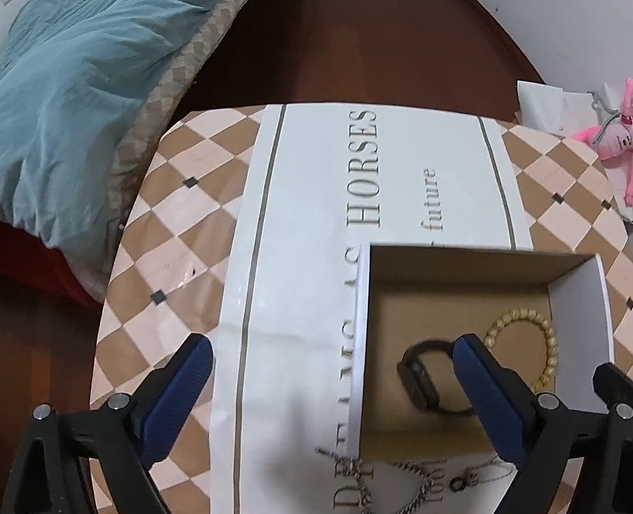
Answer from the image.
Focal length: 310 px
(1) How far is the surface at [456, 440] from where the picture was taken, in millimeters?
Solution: roughly 158 millimeters
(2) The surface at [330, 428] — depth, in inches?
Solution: roughly 7.8 inches
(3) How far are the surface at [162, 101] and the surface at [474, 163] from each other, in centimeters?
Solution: roughly 43.7 centimeters
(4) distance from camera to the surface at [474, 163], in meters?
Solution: roughly 0.273 meters
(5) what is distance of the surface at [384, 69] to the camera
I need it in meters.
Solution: roughly 0.992 meters
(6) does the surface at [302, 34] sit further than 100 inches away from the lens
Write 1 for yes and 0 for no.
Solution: 0
